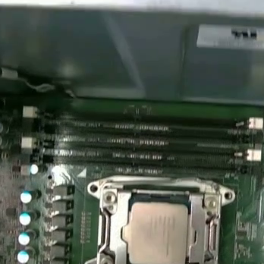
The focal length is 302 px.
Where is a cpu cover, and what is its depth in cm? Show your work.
Pixel: (109, 230)
Edge pixels: (98, 230), (219, 236)
Span in pixels = sqrt((219 - 98)^2 + (236 - 230)^2) = 121 px
Physical span: about 8.3 cm
Distance from the camera = focal length * physical span / span in pixels = 302 * 8.3 / 121 = 20.7 cm
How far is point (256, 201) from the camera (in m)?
0.21
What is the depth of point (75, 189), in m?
0.21
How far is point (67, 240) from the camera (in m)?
0.21
